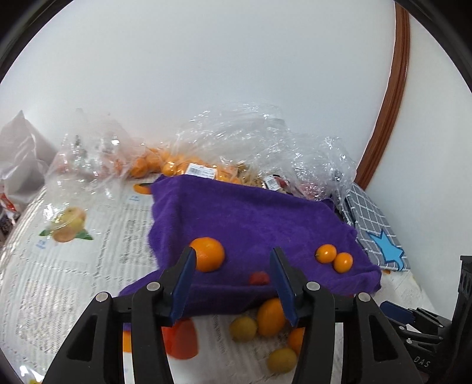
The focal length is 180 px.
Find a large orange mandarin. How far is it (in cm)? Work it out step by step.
Pixel: (210, 251)
Edge pixels: (204, 237), (213, 270)
Apparent size = sqrt((213 - 204)^2 + (270 - 237)^2) = 34 px
True size ≈ 3.8 cm
Depth = focal length * true size / apparent size = 180 * 3.8 / 34 = 20.1 cm
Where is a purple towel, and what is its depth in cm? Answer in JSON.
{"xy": [251, 220], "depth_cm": 30.5}
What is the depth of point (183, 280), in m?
0.085
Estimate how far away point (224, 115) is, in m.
0.371
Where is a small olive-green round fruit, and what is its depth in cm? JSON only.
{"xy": [243, 330], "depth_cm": 13.5}
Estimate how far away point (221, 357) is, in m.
0.119
